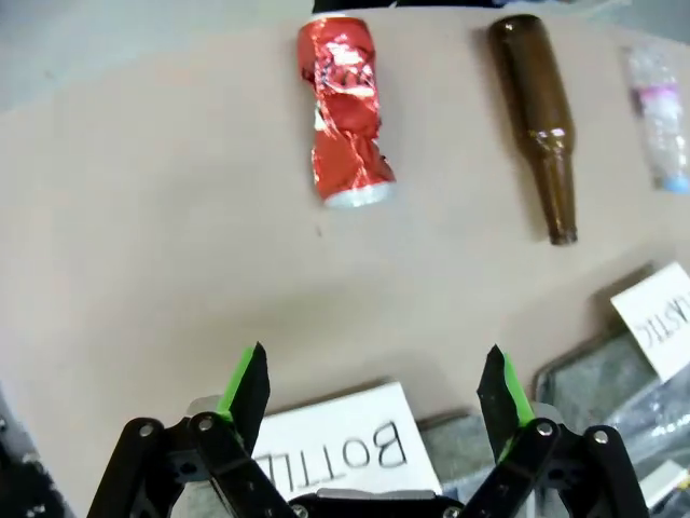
Looking at this photo, is the red can at pixel (348, 107) or point (383, 56) farther from where the picture was taken? Reply in plain English. Point (383, 56) is further away.
Point (281, 240) is how far from the camera, in cm? Round it. Reply in plain English. Approximately 28 cm.
dist the red can at pixel (348, 107) to point (176, 140), in cm? Round it. Reply in plain English. Around 13 cm.
Which of point (454, 369) and point (386, 171) is at the greater distance from the camera? Reply in plain English. Point (454, 369) lies farther out.
hey which is further back, point (176, 140) or point (583, 310)
Reply in plain English. Point (583, 310) is deeper.
